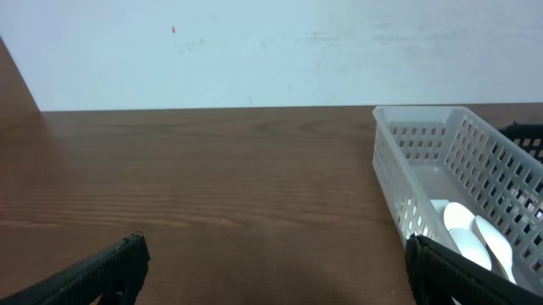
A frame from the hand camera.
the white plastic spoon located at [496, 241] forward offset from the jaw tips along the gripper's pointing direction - 13.3 cm
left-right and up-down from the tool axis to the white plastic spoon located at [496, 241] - Right: 22.0 cm, then down: 12.5 cm
